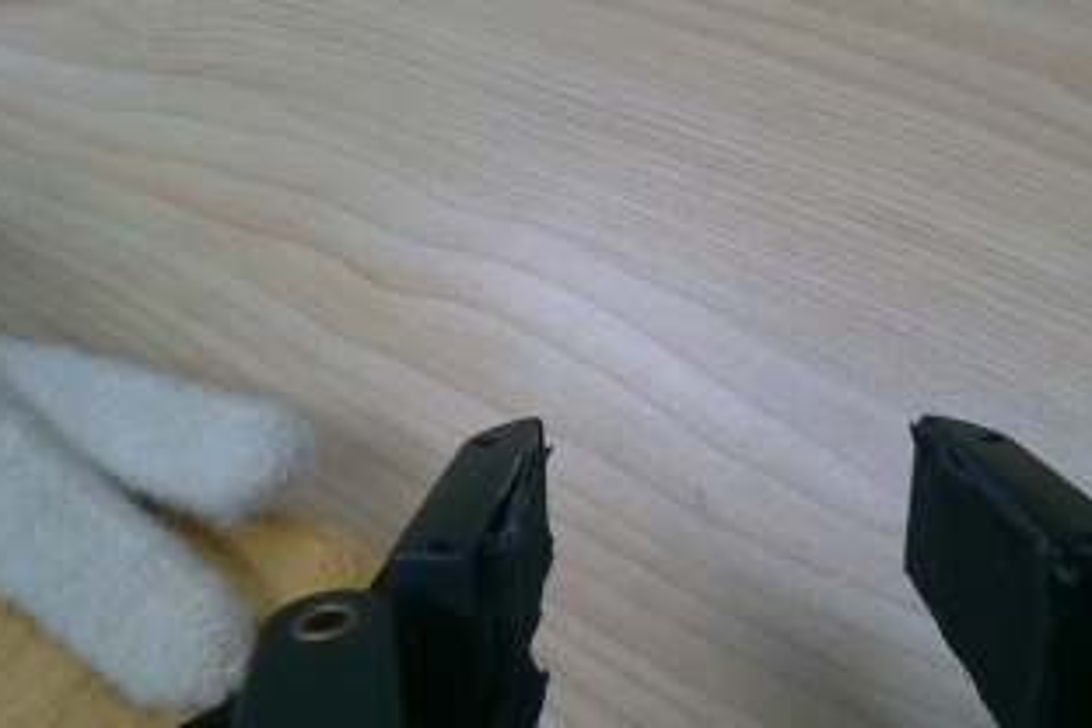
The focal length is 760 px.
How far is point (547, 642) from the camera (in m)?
0.14
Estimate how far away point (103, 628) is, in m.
0.14
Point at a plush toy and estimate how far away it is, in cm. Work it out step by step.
Location: (68, 432)
Edges: (50, 636), (123, 365)
Span in the image = sqrt((123 - 50)^2 + (636 - 365)^2) = 281 px
Physical span ≈ 5.3 cm
Depth = focal length * physical span / span in the image = 760 * 5.3 / 281 = 14.3 cm
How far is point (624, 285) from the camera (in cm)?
17.4
